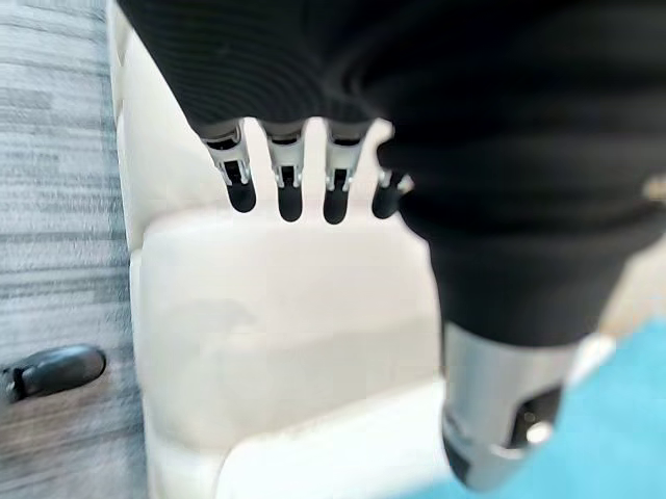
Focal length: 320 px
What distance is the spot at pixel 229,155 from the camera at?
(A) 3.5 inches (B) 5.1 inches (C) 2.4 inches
B
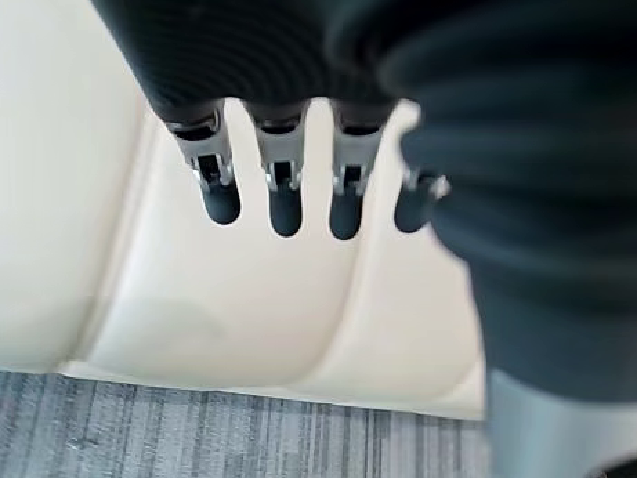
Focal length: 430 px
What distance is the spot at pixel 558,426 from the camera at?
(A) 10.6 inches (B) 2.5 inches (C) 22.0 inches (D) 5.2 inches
B
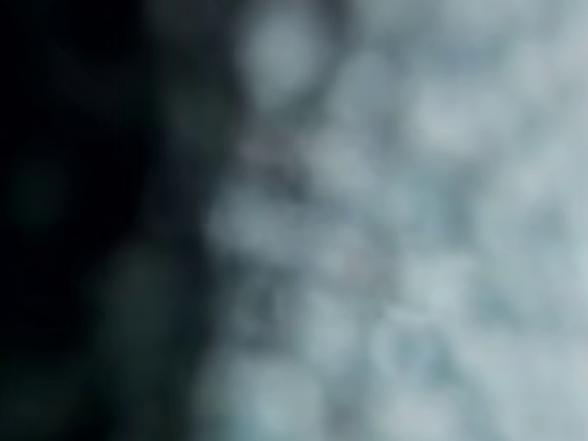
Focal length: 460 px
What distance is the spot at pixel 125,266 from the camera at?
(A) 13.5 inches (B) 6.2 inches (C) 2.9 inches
C
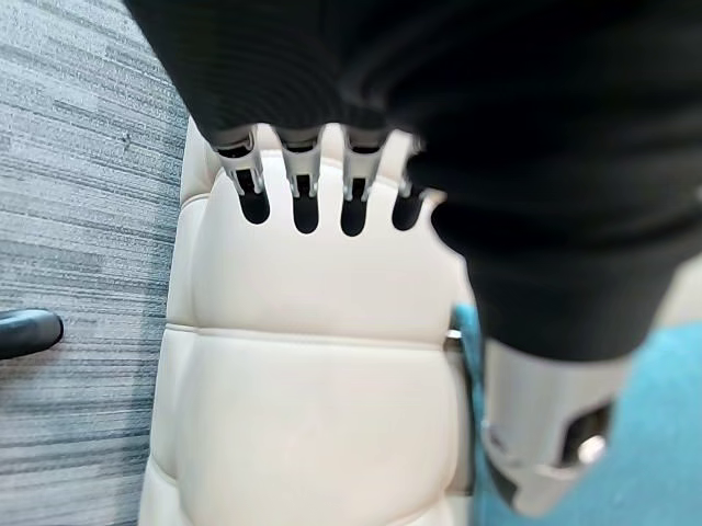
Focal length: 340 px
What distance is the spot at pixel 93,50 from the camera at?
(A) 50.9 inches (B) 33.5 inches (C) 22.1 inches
C
